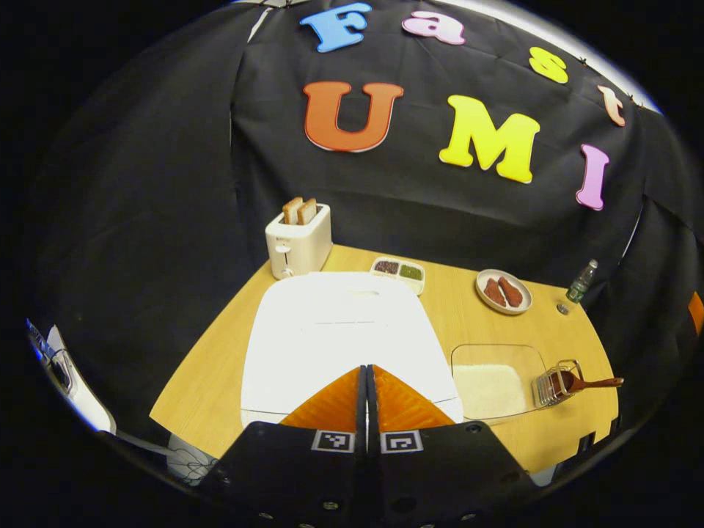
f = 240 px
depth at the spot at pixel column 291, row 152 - 71.0 centimeters.
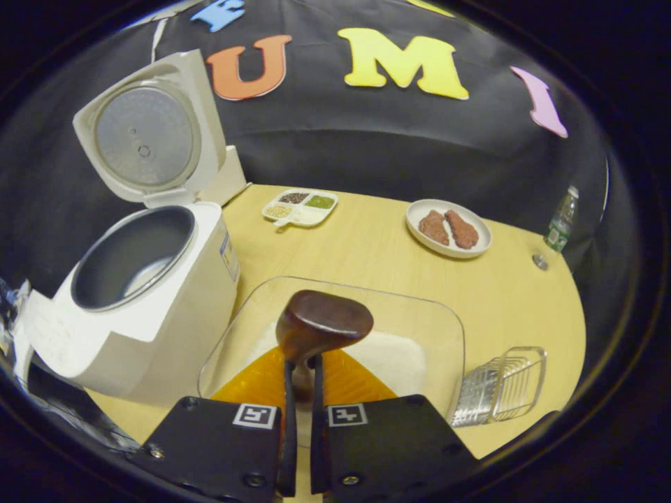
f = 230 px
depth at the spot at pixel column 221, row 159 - 23.5 centimeters.
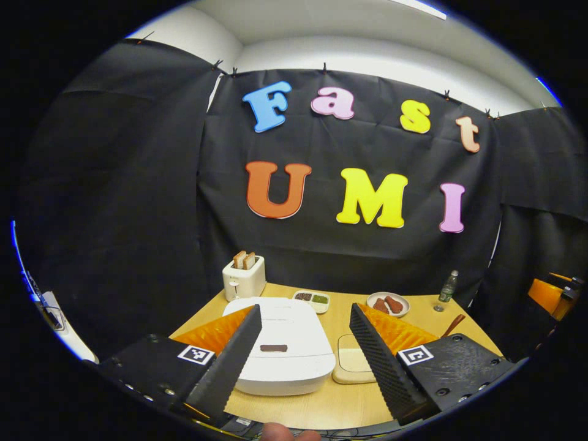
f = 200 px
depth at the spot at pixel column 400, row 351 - 6.2 centimeters.
